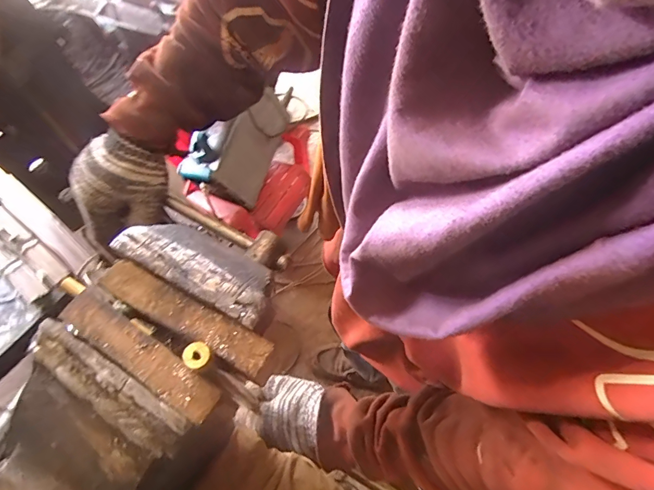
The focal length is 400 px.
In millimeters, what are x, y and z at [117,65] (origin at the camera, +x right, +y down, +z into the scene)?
(-444, -380, 817)

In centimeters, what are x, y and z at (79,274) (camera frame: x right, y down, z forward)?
(-62.4, 7.6, 96.4)

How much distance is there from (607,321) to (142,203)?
38.3 cm

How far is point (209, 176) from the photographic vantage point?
1120 millimetres

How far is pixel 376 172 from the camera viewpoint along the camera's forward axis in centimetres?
23.0

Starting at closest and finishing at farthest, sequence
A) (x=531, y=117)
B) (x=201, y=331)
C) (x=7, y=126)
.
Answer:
(x=531, y=117)
(x=201, y=331)
(x=7, y=126)

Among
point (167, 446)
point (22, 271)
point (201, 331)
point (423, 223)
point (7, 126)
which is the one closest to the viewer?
point (423, 223)

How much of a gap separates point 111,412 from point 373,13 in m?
0.256

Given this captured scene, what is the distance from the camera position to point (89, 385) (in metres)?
0.232

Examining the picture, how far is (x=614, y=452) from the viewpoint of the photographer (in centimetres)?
22.3

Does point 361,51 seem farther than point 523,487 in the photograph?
No

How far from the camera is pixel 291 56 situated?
0.416m

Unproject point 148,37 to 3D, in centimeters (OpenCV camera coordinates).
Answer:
(-36.2, -42.0, 78.5)

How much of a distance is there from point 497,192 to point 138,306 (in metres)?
0.223

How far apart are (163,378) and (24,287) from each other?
3.091ft

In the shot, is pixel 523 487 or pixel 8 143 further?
pixel 8 143

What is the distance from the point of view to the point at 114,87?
31.80 inches

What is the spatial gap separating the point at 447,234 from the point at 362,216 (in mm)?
84

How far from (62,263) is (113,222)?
0.753m

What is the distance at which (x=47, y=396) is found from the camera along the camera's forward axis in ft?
0.780

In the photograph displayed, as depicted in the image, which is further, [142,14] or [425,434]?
[142,14]

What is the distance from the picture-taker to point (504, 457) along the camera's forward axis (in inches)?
11.49

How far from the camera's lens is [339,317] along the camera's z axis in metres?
0.492
